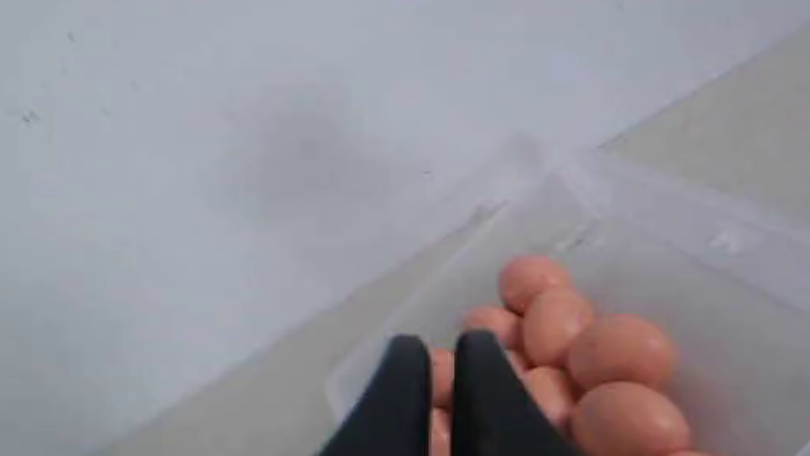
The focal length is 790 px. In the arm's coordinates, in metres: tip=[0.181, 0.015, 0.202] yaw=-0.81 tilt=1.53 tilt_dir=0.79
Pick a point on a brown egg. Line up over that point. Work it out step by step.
Brown egg: pixel (628, 427)
Where the gripper would land: below the picture
Error right in the picture: about -0.043 m
Error up in the picture: about 0.185 m
Picture right, in the arm's axes = (cos(yaw), sin(yaw)) = (cos(-0.81), sin(-0.81)) = (0.689, -0.724)
Picture up, in the arm's axes = (-sin(yaw), cos(yaw)) = (0.724, 0.689)
Move = error right * picture right + error up * picture up = -0.043 * (0.689, -0.724) + 0.185 * (0.724, 0.689) = (0.104, 0.159) m
Target = tip + move = (0.181, 0.015) + (0.104, 0.159) = (0.285, 0.174) m
Length of the move = sqrt(0.104^2 + 0.159^2) = 0.190 m
Lined up before moving (within 0.02 m)? 0.190 >= 0.02, so no
